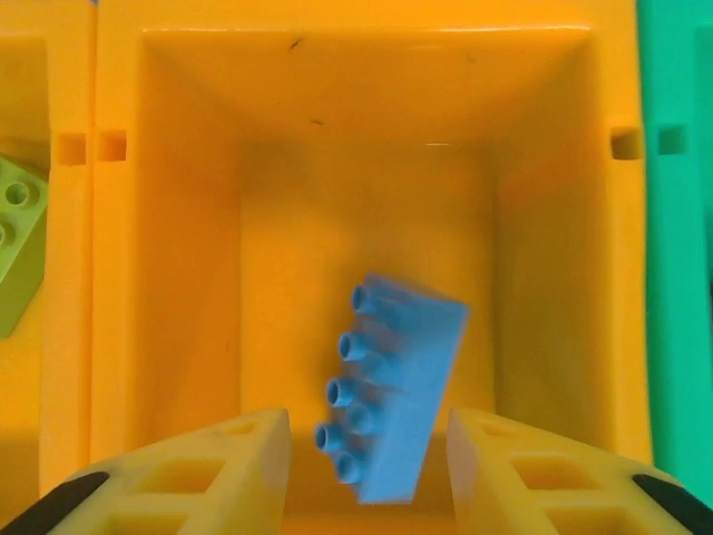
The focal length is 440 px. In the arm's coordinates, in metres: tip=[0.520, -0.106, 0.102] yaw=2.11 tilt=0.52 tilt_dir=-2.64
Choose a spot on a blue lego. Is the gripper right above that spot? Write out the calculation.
Blue lego: pixel (399, 348)
Where the gripper would land: (365, 395)
Gap right in the image ≈ 0.010 m
Gap up in the image ≈ 0.014 m
Image right, in the arm's axes = (cos(yaw), sin(yaw)) = (cos(2.11), sin(2.11)) = (-0.513, 0.858)
Image up, in the arm's axes = (-sin(yaw), cos(yaw)) = (-0.858, -0.513)
Move = gap right × image right + gap up × image up = 0.010 × (-0.513, 0.858) + 0.014 × (-0.858, -0.513) = (-0.017, 0.001) m
Goal = tip + move = (0.520, -0.106) + (-0.017, 0.001) = (0.503, -0.105) m
Distance to move = √((-0.017)² + 0.001²) = 0.017 m
Lined up (within 0.02 m)? 0.017 < 0.02, so yes
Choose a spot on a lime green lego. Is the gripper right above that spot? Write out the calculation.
Lime green lego: pixel (23, 190)
Where the gripper would land: (365, 395)
Gap right in the image ≈ -0.120 m
Gap up in the image ≈ 0.067 m
Image right, in the arm's axes = (cos(yaw), sin(yaw)) = (cos(2.11), sin(2.11)) = (-0.513, 0.858)
Image up, in the arm's axes = (-sin(yaw), cos(yaw)) = (-0.858, -0.513)
Move = gap right × image right + gap up × image up = -0.120 × (-0.513, 0.858) + 0.067 × (-0.858, -0.513) = (0.004, -0.137) m
Goal = tip + move = (0.520, -0.106) + (0.004, -0.137) = (0.524, -0.243) m
Distance to move = √(0.004² + (-0.137)²) = 0.137 m
Lined up (within 0.02 m)? 0.137 ≥ 0.02, so no
